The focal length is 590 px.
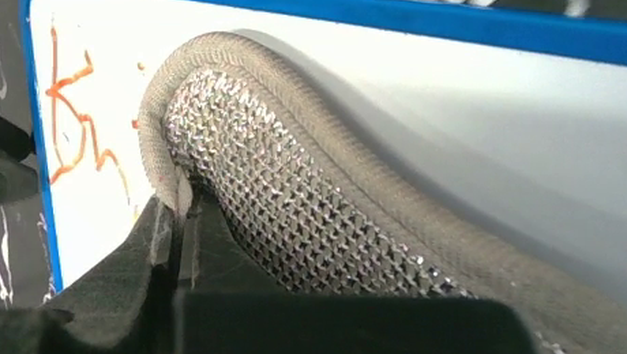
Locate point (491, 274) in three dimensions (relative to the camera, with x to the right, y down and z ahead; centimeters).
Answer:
(3.0, 1.6, 10.9)

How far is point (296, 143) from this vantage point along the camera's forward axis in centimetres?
12.1

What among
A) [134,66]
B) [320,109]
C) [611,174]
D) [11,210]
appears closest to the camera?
[611,174]

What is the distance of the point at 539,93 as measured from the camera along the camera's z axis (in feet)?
0.323

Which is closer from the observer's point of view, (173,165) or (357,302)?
(357,302)

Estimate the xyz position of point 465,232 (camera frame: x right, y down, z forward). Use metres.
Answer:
(0.026, 0.010, 0.111)

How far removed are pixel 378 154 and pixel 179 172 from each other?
4.7 cm

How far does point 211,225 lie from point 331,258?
0.081ft

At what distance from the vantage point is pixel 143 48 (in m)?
0.153

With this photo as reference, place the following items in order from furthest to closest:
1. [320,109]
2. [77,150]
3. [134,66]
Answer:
[77,150] → [134,66] → [320,109]

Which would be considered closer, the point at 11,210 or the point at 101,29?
the point at 101,29

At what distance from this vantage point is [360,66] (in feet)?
0.380

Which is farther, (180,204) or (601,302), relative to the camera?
(180,204)

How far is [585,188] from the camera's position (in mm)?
99

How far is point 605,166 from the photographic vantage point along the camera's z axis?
0.097 m

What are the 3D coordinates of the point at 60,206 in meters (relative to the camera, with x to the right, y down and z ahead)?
(-0.094, 0.011, 0.209)

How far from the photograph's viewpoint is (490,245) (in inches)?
4.30

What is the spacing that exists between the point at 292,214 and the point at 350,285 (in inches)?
0.71

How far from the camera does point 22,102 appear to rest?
8.38 inches

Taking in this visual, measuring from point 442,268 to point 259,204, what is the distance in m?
0.039

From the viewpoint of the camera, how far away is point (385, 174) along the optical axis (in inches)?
4.58

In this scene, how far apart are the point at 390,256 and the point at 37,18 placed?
142 mm
